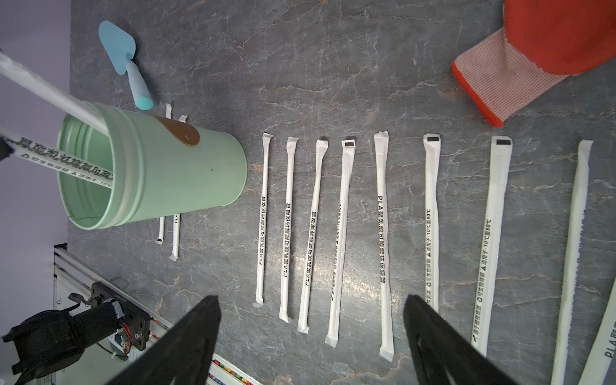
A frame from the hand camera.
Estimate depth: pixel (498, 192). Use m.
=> 0.194m
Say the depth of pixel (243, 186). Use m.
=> 0.312m
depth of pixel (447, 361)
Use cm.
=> 6.7cm
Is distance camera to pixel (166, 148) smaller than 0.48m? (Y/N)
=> Y
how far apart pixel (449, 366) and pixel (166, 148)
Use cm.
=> 24.7cm
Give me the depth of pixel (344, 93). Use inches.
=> 9.8in
